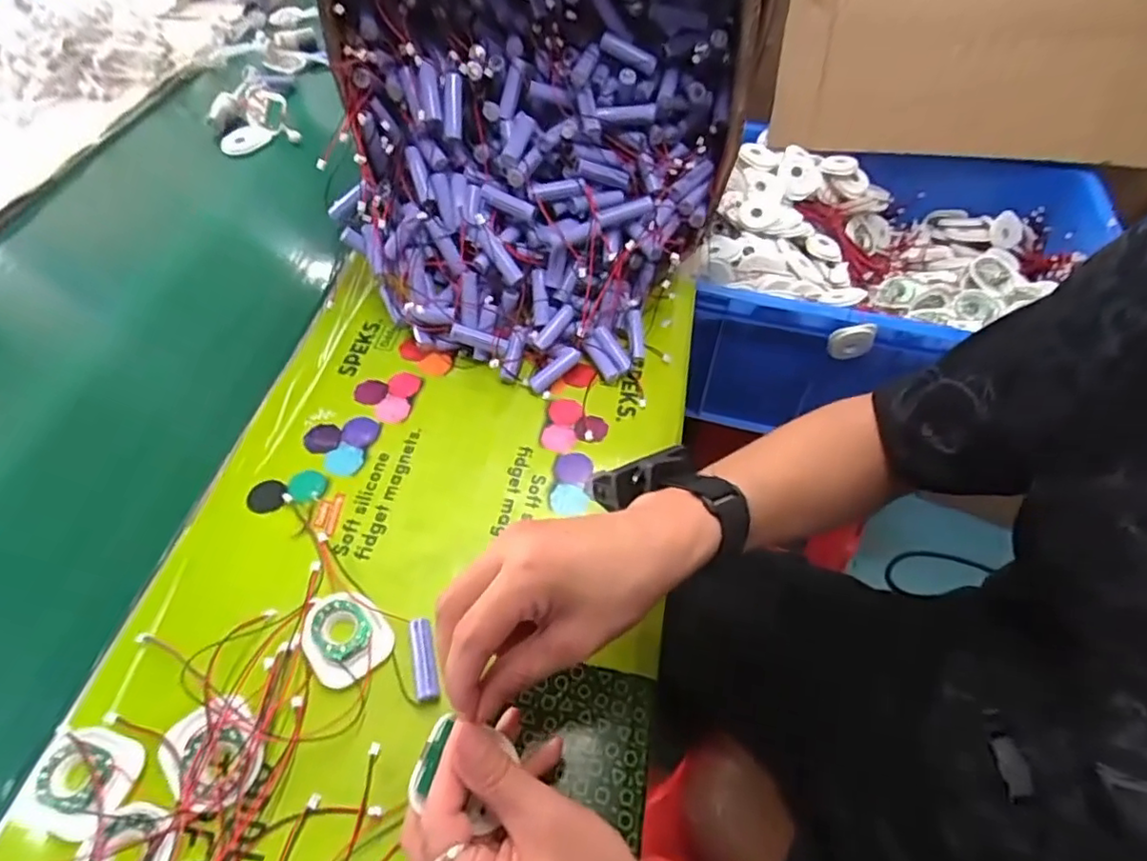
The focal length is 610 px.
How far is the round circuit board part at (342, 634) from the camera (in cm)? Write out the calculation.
Edges: (316, 599), (368, 674)
Actual span ≈ 5.8 cm
Apparent span = √((368 − 316)² + (674 − 599)²) = 91 px
Distance = focal length × actual span ÷ apparent span = 610 × 5.8 ÷ 91 = 38.9 cm
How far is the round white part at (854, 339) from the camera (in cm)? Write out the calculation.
Edges: (826, 346), (876, 337)
Actual span ≈ 5.6 cm
Apparent span = √((876 − 826)² + (346 − 337)²) = 51 px
Distance = focal length × actual span ÷ apparent span = 610 × 5.6 ÷ 51 = 67.0 cm
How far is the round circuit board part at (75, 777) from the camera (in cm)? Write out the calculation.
Edges: (111, 730), (47, 834)
Actual span ≈ 6.8 cm
Apparent span = √((111 − 47)² + (834 − 730)²) = 122 px
Distance = focal length × actual span ÷ apparent span = 610 × 6.8 ÷ 122 = 34.0 cm
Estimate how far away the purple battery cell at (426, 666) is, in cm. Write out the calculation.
Edges: (420, 618), (428, 702)
Actual span ≈ 5.2 cm
Apparent span = √((428 − 420)² + (702 − 618)²) = 84 px
Distance = focal length × actual span ÷ apparent span = 610 × 5.2 ÷ 84 = 37.8 cm
